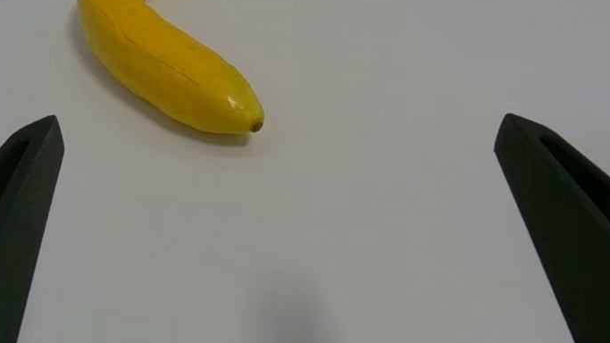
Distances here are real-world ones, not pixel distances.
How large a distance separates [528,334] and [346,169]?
93 millimetres

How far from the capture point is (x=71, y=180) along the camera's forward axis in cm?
23.9

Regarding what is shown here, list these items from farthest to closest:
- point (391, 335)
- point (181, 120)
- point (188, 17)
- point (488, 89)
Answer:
point (188, 17) > point (488, 89) > point (181, 120) > point (391, 335)

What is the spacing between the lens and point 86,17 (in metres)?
0.288

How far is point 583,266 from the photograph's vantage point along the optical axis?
0.314 ft

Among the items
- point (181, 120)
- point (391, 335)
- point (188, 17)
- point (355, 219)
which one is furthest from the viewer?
point (188, 17)

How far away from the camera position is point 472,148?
260 millimetres

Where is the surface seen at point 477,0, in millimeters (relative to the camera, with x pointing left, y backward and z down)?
(-101, -352, -102)

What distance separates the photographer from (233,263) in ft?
0.699

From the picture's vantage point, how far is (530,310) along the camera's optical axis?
0.670 ft

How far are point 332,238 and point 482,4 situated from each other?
199 millimetres

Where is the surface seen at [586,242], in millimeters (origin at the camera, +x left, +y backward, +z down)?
(-43, -95, 11)

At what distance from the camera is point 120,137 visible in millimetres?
259

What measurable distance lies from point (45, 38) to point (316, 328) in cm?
23.5

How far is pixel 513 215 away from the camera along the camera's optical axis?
0.234m

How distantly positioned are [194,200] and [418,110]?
11.5cm

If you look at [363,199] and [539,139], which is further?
[363,199]

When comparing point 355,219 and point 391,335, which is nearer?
point 391,335

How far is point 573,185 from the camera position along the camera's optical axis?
0.328ft

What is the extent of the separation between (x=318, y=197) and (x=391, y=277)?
0.045 metres

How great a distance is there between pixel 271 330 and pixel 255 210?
0.053 meters

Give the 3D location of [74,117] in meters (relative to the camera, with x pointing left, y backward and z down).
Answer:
(0.112, -0.269, -0.026)
